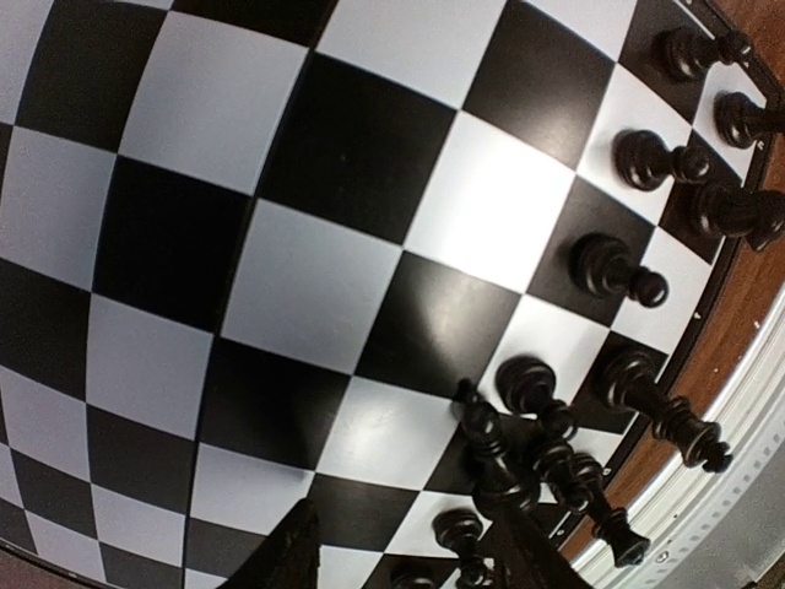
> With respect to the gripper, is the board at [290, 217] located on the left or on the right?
Left
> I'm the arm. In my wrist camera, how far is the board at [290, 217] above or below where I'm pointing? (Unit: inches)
Up 2.8 inches
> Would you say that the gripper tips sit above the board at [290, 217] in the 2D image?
No
